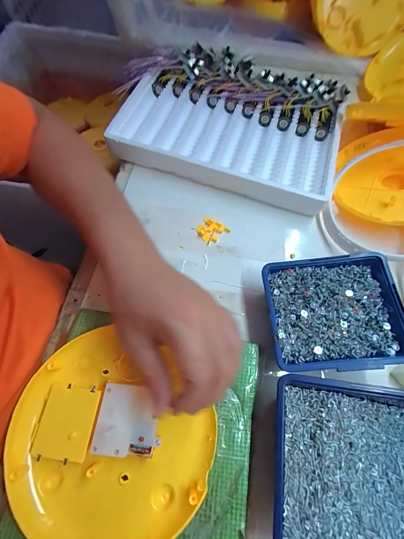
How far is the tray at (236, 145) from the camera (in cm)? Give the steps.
Edge pixels: (119, 109), (335, 175)
Real size ≈ 37.1 cm
Size in pixels = √((335 − 119)² + (175 − 109)²) = 226 px
Focal length ≈ 250 px
Distance from the camera = focal length × real size ÷ size in pixels = 250 × 37.1 ÷ 226 = 41.0 cm
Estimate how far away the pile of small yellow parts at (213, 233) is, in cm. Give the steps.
Edge pixels: (198, 225), (217, 242)
Real size ≈ 3.6 cm
Size in pixels = √((217 − 198)² + (242 − 225)²) = 25 px
Distance from the camera = focal length × real size ÷ size in pixels = 250 × 3.6 ÷ 25 = 36.0 cm
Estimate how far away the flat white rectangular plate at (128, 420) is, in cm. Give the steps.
Edge pixels: (123, 384), (123, 457)
Real size ≈ 6.9 cm
Size in pixels = 457 − 384 = 73 px
Distance from the camera = focal length × real size ÷ size in pixels = 250 × 6.9 ÷ 73 = 23.6 cm
